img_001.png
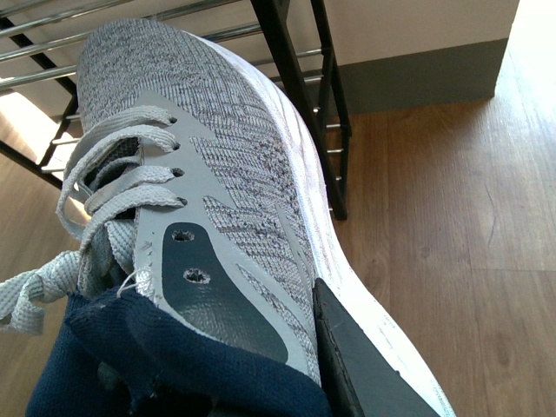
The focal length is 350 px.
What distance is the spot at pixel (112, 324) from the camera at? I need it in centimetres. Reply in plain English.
About 6.1 centimeters.
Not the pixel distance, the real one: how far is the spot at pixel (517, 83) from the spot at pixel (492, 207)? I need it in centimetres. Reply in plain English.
approx 26.3 centimeters
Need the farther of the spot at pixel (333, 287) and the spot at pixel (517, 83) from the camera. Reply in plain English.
Probably the spot at pixel (517, 83).
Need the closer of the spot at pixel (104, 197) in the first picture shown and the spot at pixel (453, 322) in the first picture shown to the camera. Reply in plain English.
The spot at pixel (104, 197) in the first picture shown is nearer the lens.
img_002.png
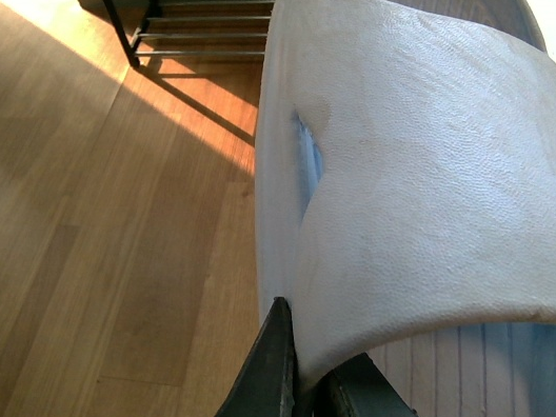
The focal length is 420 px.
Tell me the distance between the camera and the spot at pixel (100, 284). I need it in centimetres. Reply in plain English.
It's roughly 59.0 centimeters from the lens.
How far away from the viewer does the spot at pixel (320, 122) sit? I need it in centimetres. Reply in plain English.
Approximately 8.8 centimeters.
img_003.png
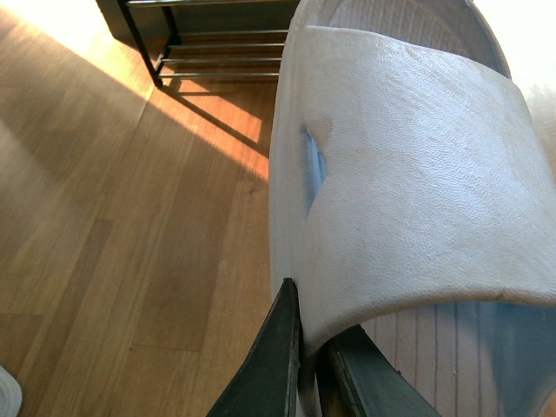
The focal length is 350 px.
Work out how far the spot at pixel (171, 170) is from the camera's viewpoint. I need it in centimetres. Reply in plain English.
Estimated at 67.9 centimeters.
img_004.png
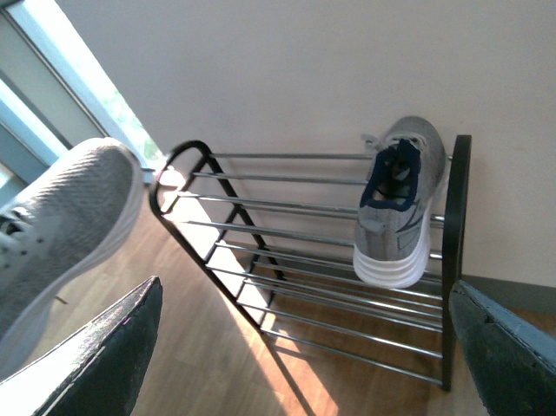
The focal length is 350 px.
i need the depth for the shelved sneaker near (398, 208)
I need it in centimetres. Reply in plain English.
33.7 centimeters, roughly.
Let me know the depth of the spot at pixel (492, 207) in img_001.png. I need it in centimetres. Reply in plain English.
It's 54.1 centimeters away.
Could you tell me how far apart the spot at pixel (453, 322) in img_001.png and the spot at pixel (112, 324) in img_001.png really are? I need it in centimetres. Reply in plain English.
It's about 52.5 centimeters.
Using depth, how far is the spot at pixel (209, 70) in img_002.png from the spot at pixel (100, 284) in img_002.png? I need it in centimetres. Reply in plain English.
The distance is about 44.2 centimeters.
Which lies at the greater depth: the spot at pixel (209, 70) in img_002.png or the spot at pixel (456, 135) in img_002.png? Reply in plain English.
Probably the spot at pixel (209, 70) in img_002.png.
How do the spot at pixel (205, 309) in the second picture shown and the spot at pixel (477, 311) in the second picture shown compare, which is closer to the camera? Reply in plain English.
I'd say the spot at pixel (477, 311) in the second picture shown.
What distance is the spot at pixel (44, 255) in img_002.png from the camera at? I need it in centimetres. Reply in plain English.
Estimated at 61.5 centimeters.
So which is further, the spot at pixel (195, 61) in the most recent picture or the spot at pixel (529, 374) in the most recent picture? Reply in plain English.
The spot at pixel (195, 61) in the most recent picture, it's more distant.
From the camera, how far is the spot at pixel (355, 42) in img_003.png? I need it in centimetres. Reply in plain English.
About 9.6 centimeters from the camera.
